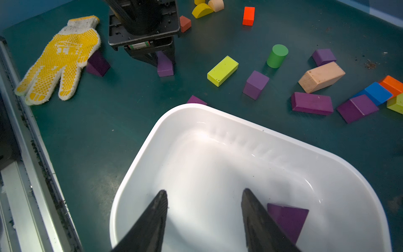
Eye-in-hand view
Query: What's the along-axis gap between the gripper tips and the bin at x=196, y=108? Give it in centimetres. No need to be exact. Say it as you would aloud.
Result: eleven centimetres
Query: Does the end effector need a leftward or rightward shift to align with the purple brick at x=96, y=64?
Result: left
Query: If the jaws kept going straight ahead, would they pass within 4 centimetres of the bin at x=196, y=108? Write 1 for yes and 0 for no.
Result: 1
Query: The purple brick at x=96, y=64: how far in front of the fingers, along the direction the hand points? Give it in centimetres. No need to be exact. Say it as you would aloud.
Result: twenty-three centimetres
